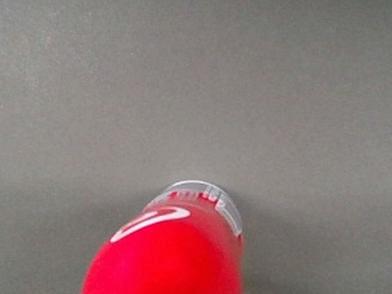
(1) Which is the closer of the two, the spot at 210,141 or the spot at 153,289?
Solution: The spot at 153,289.
(2) What's the distance to the spot at 122,209 from the camera position? (in millimeters) A rough figure will do.
Solution: Roughly 269mm.
(3) Distance of the spot at 210,141 relative to the spot at 354,180? (in millimeters) A rough figure will do.
Solution: Roughly 78mm.
(4) Guess how far the spot at 354,180 is from the lens. (in millimeters) A rough figure will do.
Solution: Roughly 261mm.
(5) What's the depth to the spot at 202,52? (in millimeters) A rough figure will do.
Solution: Roughly 263mm.
(6) Give the depth of the spot at 301,196 relative to the camera. (in millimeters) A rough figure will do.
Solution: Roughly 263mm.
